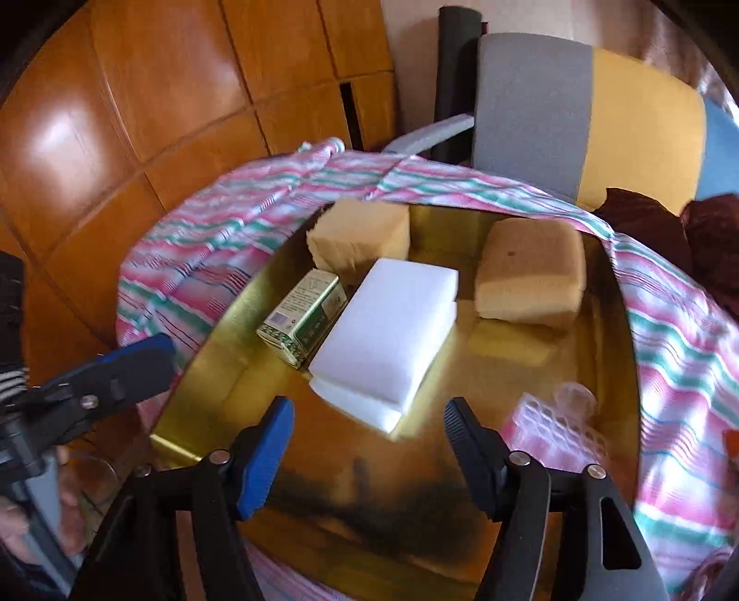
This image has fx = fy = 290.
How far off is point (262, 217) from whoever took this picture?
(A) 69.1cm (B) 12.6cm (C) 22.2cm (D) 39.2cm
D
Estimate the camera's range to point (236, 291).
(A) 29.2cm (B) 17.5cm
A
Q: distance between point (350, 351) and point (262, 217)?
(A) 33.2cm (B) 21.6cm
A
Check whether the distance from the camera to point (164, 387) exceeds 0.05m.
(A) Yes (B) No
A
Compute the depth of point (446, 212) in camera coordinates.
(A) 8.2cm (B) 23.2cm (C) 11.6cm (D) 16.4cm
B
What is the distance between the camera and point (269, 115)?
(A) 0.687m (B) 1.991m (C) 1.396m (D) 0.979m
A
